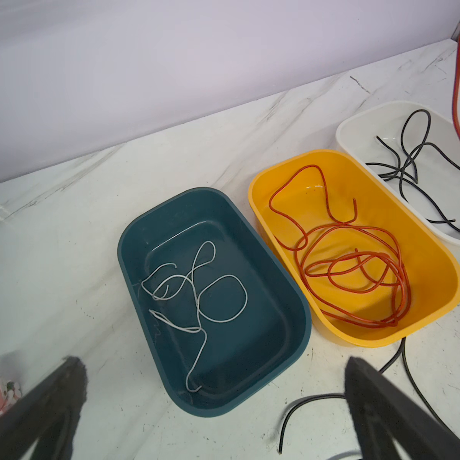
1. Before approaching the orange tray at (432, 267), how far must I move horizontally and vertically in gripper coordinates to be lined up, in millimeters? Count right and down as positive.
252, 86
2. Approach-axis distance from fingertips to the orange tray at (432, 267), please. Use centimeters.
18.3
